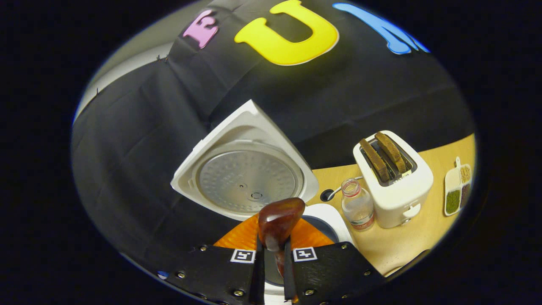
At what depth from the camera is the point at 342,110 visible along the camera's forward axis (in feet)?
1.22

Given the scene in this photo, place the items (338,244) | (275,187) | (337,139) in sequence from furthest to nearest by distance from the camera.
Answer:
(337,139)
(275,187)
(338,244)

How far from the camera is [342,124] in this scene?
405mm

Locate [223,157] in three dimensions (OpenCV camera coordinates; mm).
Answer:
(-66, 3, 177)

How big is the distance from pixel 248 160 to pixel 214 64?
55.0cm

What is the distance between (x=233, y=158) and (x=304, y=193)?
0.14m

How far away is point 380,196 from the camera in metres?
0.17

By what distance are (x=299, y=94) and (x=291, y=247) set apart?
1.474ft

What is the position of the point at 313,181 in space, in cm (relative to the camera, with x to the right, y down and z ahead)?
(6.7, 4.7, 21.1)

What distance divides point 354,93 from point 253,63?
1.160 feet

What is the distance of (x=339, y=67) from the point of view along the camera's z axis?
11.05 inches

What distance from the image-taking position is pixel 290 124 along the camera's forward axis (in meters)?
0.49

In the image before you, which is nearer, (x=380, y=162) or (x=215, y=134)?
(x=215, y=134)

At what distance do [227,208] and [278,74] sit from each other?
0.45m

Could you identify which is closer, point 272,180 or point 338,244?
point 338,244

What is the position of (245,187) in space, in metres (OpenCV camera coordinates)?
(-0.043, 0.059, 0.216)

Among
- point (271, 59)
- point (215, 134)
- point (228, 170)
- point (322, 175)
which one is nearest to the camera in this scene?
point (215, 134)

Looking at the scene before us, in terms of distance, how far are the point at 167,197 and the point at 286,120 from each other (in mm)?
842

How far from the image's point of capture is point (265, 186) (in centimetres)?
21.7

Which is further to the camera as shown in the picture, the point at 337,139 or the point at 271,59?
the point at 337,139

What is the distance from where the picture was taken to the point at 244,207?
0.784 feet

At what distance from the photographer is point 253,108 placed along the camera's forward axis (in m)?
0.14

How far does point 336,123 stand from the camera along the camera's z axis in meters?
0.41
